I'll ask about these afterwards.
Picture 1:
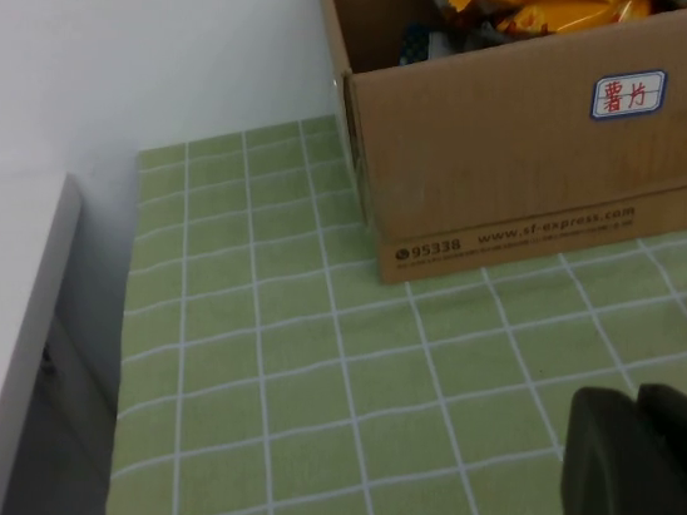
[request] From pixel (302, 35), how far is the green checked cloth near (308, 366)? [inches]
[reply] I'd say 11.6 inches.
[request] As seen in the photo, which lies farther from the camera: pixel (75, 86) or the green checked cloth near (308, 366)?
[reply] I'd go with pixel (75, 86).
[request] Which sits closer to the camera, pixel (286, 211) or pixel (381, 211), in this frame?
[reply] Closer: pixel (381, 211)
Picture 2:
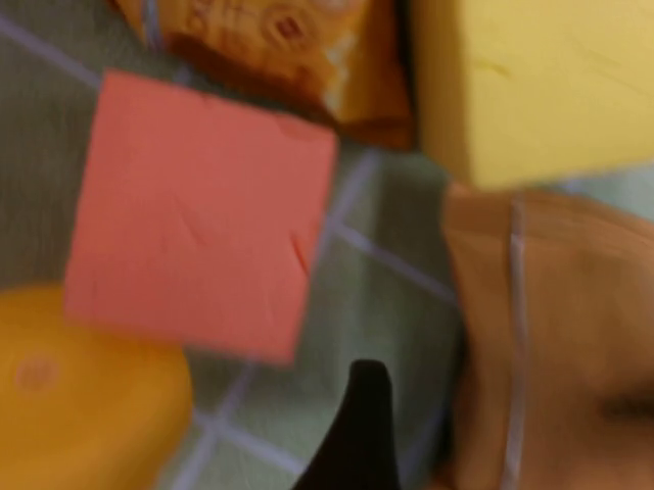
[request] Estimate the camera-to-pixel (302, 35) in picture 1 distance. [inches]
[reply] 24.3 inches or so.
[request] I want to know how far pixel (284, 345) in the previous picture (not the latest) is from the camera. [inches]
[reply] Roughly 18.7 inches from the viewpoint.
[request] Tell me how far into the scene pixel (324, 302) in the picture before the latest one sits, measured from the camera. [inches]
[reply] That's 19.6 inches.
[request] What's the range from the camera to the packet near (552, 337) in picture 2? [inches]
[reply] Somewhere near 6.0 inches.
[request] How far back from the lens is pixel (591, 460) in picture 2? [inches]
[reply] Maybe 6.1 inches.
